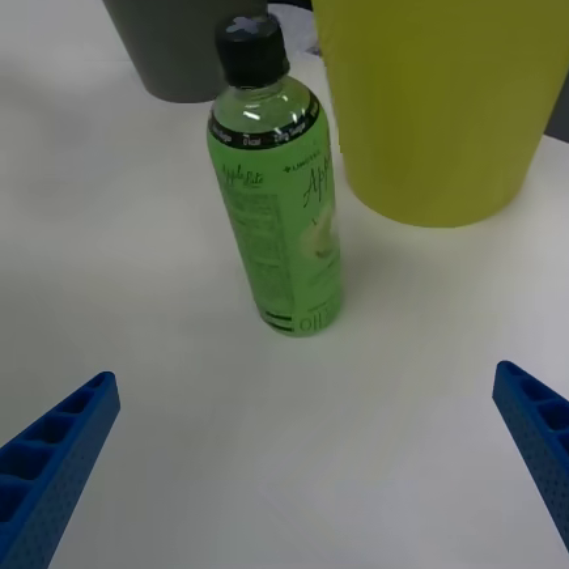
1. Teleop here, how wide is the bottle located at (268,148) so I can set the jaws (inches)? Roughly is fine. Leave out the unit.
2
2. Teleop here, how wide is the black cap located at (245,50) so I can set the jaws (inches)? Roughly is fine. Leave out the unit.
1
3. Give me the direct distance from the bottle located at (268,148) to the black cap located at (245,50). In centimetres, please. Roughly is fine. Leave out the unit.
4
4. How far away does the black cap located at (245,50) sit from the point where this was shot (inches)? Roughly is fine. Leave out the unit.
9
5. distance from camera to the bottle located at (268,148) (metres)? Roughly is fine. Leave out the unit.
0.24
